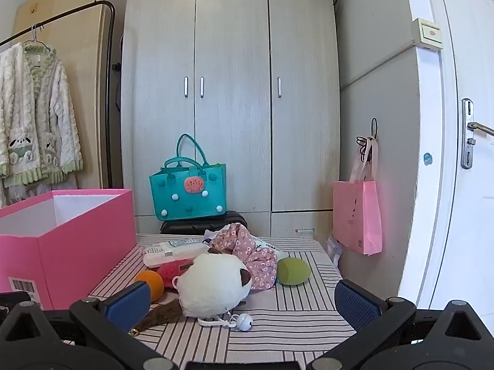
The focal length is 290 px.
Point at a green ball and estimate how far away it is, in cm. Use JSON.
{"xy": [293, 270], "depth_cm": 37.9}
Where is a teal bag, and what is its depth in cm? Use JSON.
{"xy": [185, 192], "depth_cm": 112.5}
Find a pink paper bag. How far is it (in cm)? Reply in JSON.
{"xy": [357, 225], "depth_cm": 99.2}
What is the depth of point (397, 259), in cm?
83.2
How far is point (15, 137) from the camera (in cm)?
85.0
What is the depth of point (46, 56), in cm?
93.6
